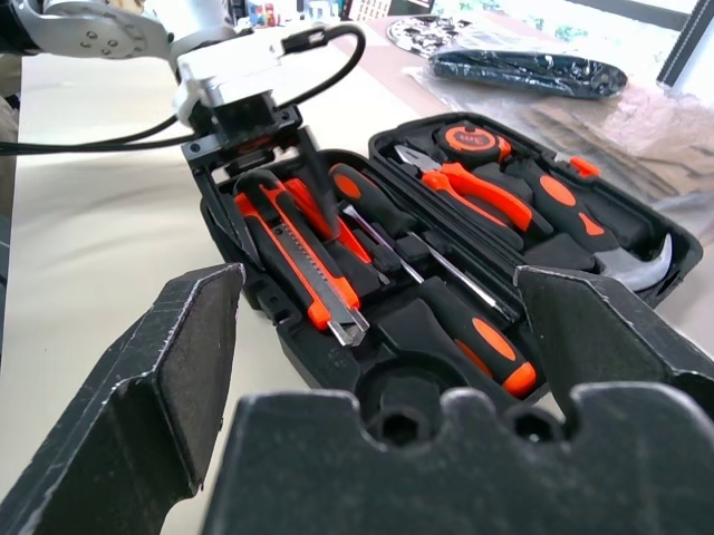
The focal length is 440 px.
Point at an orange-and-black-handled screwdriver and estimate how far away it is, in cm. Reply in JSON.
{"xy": [472, 145], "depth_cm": 39.2}
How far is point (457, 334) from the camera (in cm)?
24.8
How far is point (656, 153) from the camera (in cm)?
41.3
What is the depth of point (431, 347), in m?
0.238
